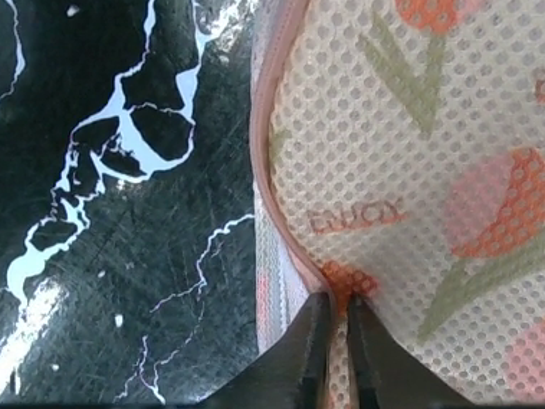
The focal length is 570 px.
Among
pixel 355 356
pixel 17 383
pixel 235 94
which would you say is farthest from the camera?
pixel 17 383

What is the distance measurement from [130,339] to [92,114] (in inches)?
2.63

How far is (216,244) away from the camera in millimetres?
157

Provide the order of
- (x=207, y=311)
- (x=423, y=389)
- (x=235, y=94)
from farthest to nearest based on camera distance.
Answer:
1. (x=207, y=311)
2. (x=235, y=94)
3. (x=423, y=389)

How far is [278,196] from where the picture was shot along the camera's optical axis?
0.422 feet

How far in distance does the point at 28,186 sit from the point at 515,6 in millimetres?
133

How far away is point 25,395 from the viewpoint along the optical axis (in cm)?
19.0

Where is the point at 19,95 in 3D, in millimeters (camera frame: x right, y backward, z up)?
(-66, -158, 28)

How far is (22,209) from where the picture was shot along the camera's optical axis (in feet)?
0.552

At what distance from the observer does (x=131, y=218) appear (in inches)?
6.34

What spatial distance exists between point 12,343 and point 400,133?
0.141 meters

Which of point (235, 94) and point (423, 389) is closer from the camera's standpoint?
point (423, 389)

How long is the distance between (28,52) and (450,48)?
10.7cm

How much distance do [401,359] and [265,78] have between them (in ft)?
0.209

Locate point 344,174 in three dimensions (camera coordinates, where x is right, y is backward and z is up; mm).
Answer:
(16, -121, 6)

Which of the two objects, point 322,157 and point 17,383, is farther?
point 17,383

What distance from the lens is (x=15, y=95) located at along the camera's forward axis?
0.519 feet

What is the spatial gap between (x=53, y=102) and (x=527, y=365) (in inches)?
5.40

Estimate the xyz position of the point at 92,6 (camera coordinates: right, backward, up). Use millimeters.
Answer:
(-43, -146, 48)

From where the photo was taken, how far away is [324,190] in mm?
124

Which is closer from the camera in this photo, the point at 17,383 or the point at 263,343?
the point at 263,343

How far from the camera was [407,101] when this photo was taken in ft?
0.367

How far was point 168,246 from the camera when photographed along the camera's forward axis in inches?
6.35
